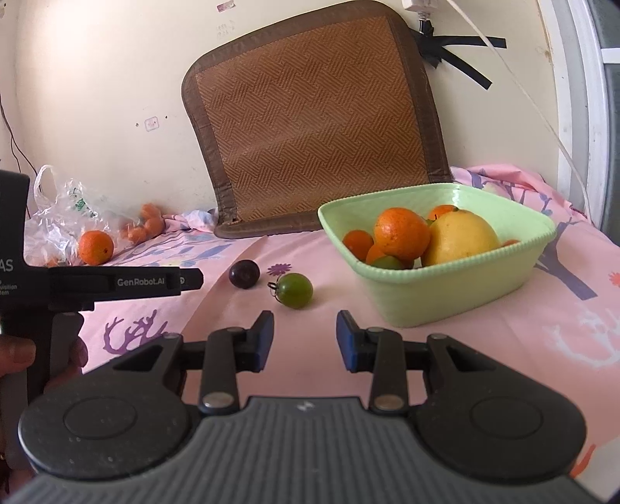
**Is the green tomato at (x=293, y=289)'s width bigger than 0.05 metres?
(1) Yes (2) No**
2

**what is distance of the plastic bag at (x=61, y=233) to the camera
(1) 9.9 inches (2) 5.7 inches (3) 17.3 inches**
3

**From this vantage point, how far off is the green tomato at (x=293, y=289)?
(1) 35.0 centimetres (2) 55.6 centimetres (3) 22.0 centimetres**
3

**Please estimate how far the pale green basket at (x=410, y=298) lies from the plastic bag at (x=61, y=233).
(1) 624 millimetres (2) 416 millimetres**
1

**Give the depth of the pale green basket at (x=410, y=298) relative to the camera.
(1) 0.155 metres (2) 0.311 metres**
1

